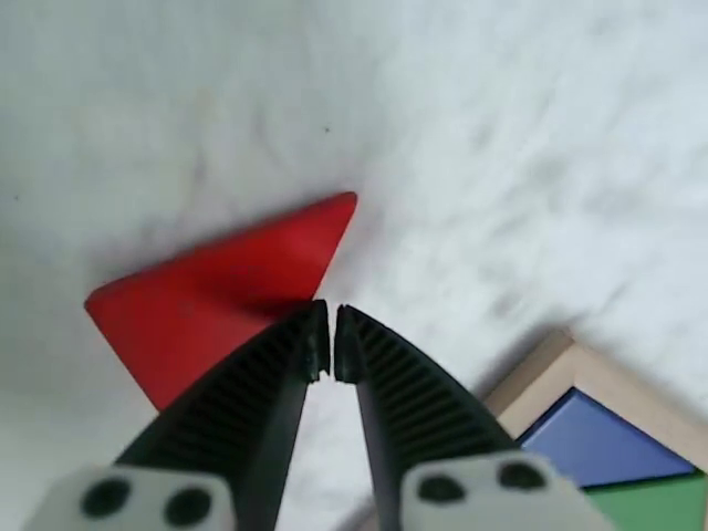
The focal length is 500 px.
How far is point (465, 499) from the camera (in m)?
0.074
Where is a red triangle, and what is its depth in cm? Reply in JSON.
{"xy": [173, 318], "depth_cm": 13.9}
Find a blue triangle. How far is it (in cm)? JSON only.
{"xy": [593, 447], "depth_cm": 14.5}
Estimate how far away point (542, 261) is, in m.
0.131
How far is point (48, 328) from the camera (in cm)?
14.2
